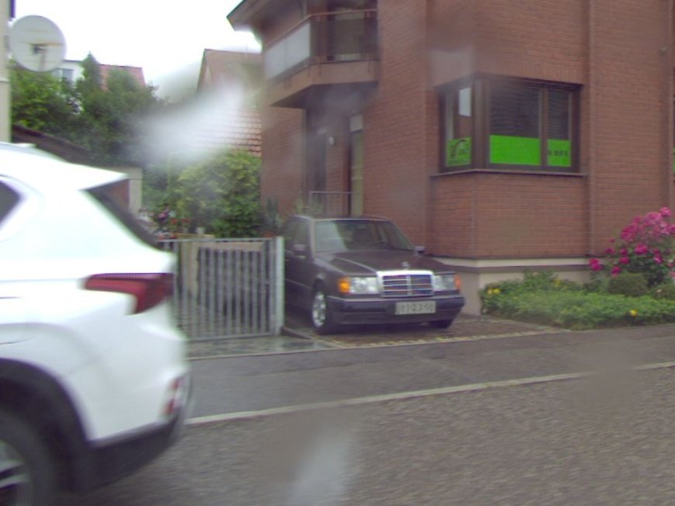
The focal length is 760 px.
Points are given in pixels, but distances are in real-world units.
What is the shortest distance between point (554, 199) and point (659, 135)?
2.42 metres

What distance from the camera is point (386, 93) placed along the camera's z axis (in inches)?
536

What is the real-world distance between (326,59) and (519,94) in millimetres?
4615

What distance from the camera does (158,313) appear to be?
3.46 m

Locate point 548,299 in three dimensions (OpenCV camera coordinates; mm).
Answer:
(2812, 602, 9956)

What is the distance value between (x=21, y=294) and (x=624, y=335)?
6.89m

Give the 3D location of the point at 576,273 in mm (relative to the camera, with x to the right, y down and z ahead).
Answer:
(3814, 321, 11862)

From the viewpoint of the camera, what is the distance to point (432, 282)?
8.97 m

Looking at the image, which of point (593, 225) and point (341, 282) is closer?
point (341, 282)

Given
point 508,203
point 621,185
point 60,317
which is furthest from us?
point 621,185

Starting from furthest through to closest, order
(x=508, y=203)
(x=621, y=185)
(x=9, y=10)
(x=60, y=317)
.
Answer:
(x=621, y=185) → (x=508, y=203) → (x=9, y=10) → (x=60, y=317)

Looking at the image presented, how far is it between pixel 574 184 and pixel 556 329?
355cm

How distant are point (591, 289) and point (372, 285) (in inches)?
133

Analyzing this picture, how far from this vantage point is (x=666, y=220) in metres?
11.3

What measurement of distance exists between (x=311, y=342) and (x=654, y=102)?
7208mm

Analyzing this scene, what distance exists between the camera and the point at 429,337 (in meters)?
8.59

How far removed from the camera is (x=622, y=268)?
10.4 metres

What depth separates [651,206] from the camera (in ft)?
36.6

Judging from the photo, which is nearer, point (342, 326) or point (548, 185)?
point (342, 326)

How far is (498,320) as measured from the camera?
34.8 ft

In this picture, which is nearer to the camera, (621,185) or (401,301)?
(401,301)

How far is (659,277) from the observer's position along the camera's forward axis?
10871 millimetres

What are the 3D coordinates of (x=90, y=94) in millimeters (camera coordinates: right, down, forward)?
(-7089, -4459, 23022)
